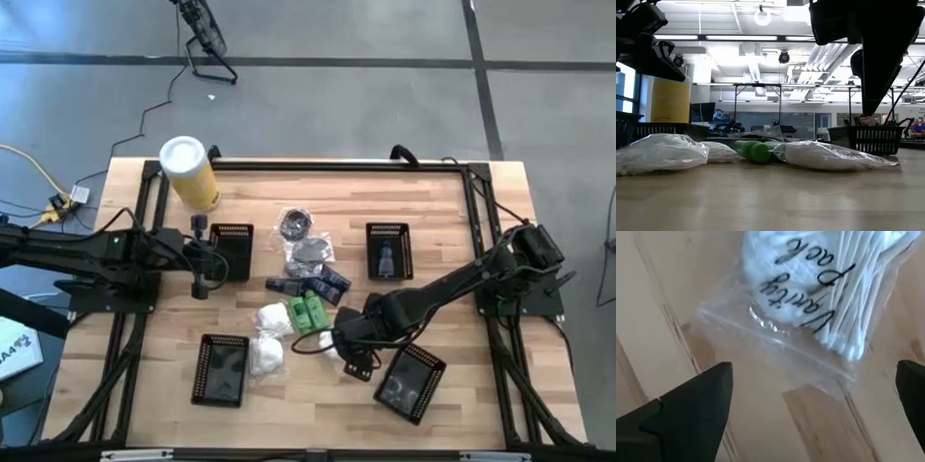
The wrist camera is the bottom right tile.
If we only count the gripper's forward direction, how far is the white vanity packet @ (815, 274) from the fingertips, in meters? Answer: Around 0.052 m to go.
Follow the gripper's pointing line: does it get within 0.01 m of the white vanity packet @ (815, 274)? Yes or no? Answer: No
